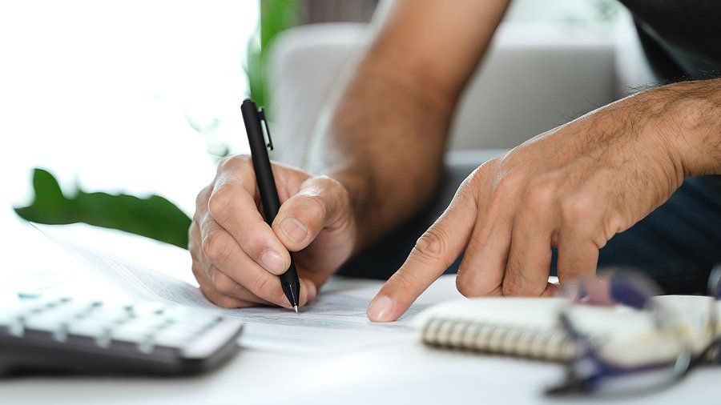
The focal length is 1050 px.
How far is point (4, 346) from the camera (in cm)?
50.7
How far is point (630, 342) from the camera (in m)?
0.480
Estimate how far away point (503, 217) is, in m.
0.654
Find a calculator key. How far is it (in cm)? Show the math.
Location: (88, 327)
Opposite edges: (67, 327), (109, 328)
Size in the image = √((109 - 67)² + (328 - 327)²) = 42 px
Real size ≈ 2.0 cm
Depth = focal length · real size / size in the image = 1050 · 2.0 / 42 = 50.0 cm
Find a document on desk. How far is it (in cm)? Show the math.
Location: (262, 322)
Opposite edges: (41, 230), (412, 338)
Size in the image = √((412 - 41)² + (338 - 230)²) = 386 px
Real size ≈ 24.4 cm
Depth = focal length · real size / size in the image = 1050 · 24.4 / 386 = 66.4 cm
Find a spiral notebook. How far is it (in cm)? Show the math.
Location: (546, 330)
Opposite edges: (416, 325), (707, 337)
Size in the image = √((707 - 416)² + (337 - 325)²) = 291 px
Real size ≈ 14.4 cm
Depth = focal length · real size / size in the image = 1050 · 14.4 / 291 = 52.0 cm
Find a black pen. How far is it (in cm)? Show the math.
Location: (267, 186)
Opposite edges: (248, 98), (296, 311)
Size in the image = √((296 - 248)² + (311 - 98)²) = 218 px
Real size ≈ 15.4 cm
Depth = focal length · real size / size in the image = 1050 · 15.4 / 218 = 74.2 cm
